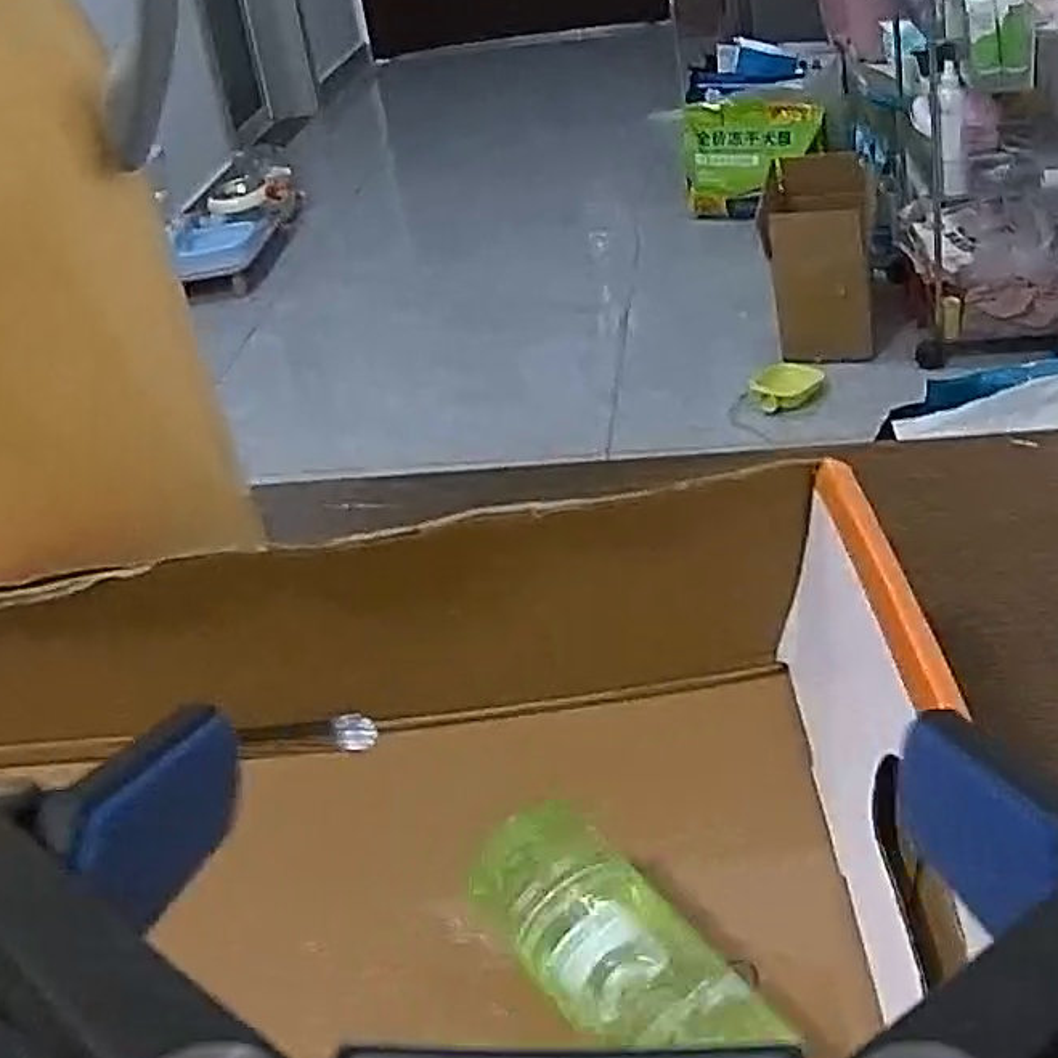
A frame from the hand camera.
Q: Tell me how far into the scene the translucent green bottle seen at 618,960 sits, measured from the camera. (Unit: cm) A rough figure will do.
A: 22 centimetres
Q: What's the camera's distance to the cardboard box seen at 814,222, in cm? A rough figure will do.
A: 195 centimetres
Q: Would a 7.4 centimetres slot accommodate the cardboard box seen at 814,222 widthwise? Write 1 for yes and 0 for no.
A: 0
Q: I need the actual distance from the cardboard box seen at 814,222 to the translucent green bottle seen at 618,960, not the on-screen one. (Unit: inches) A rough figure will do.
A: 72 inches
